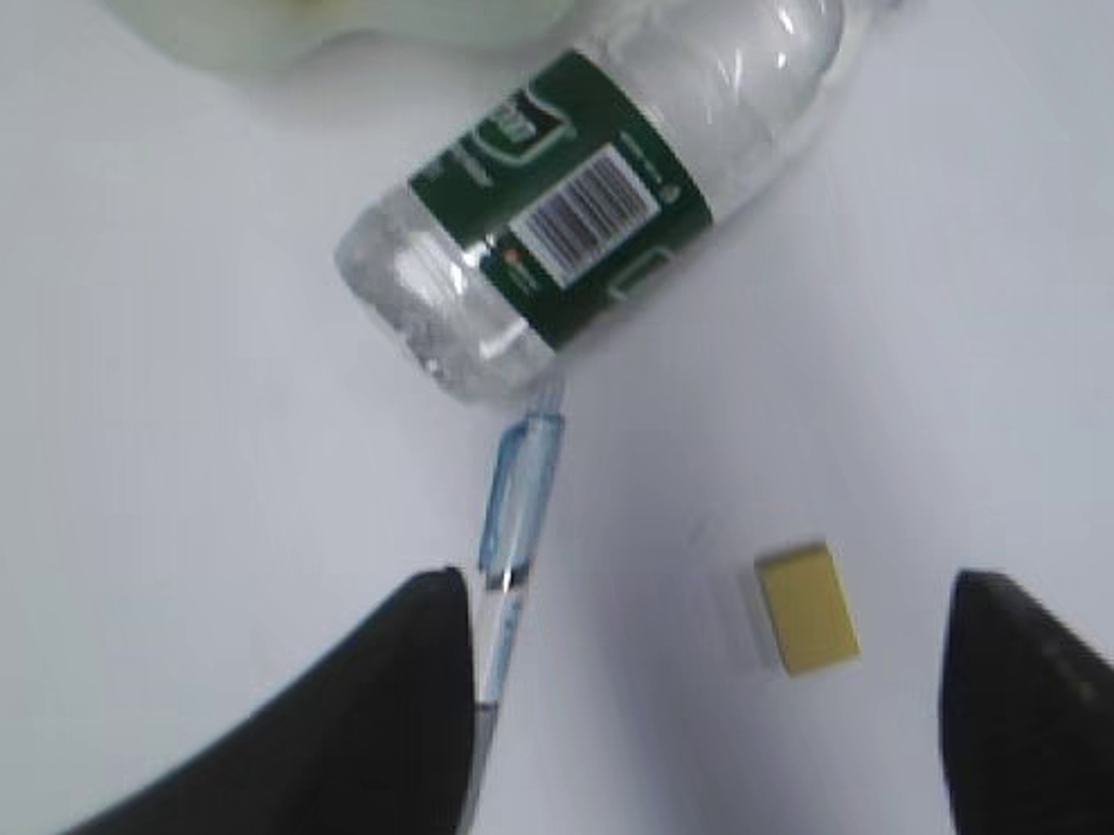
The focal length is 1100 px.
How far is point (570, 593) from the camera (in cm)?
31.9
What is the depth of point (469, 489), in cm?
31.4
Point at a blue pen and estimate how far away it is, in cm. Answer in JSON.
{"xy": [529, 451], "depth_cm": 31.3}
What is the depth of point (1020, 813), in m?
0.096
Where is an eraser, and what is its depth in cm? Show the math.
Location: (804, 595)
Edges: (792, 552), (824, 667)
Size in the image = √((824 - 792)² + (667 - 552)²) = 119 px
Physical size ≈ 3.4 cm
Distance from the camera = focal length · physical size / size in the image = 1100 · 3.4 / 119 = 31.4 cm
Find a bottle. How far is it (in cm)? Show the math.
Location: (538, 223)
Edges: (590, 38), (736, 209)
Size in the image = √((736 - 590)² + (209 - 38)²) = 225 px
Physical size ≈ 5.7 cm
Distance from the camera = focal length · physical size / size in the image = 1100 · 5.7 / 225 = 27.9 cm
